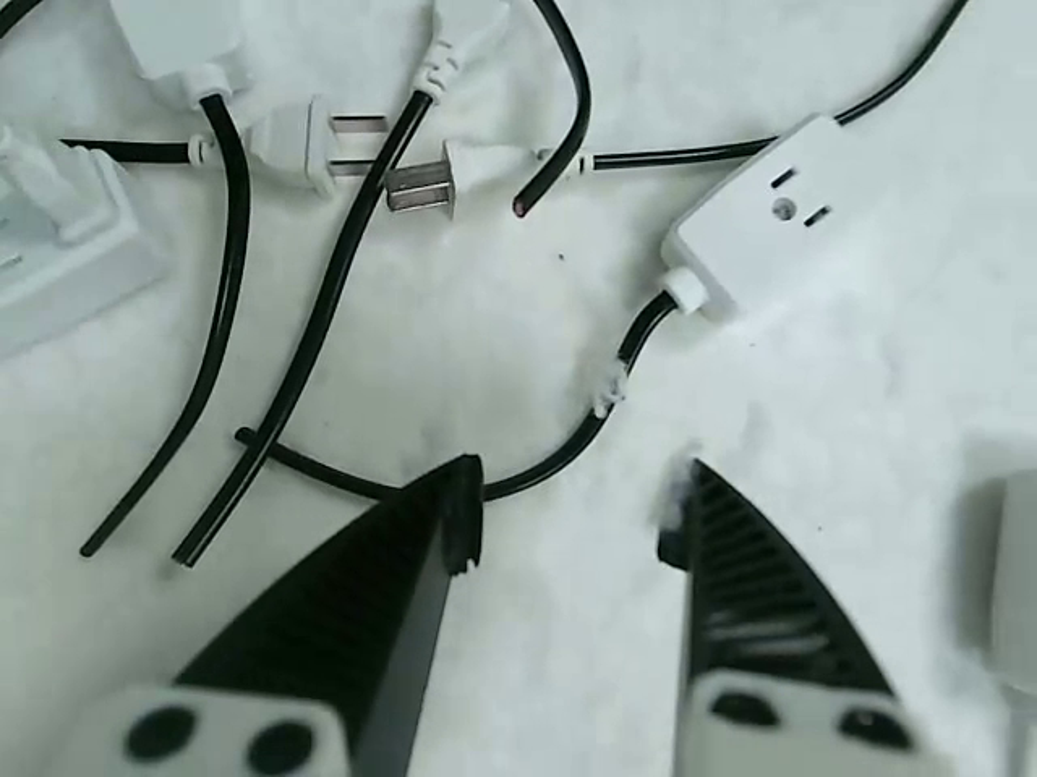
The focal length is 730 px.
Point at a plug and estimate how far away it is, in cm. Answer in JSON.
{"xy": [768, 225], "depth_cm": 17.4}
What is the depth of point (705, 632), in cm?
9.1
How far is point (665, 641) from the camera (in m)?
0.171
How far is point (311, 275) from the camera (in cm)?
19.1
